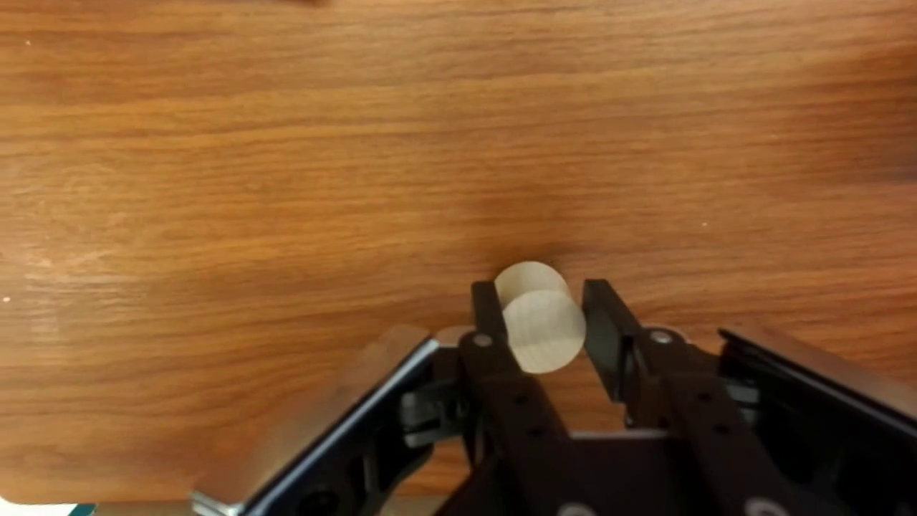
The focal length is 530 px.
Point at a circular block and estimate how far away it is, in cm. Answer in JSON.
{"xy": [544, 329], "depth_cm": 16.4}
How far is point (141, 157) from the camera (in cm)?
19.2
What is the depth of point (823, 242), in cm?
19.4
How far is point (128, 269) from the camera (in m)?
0.205
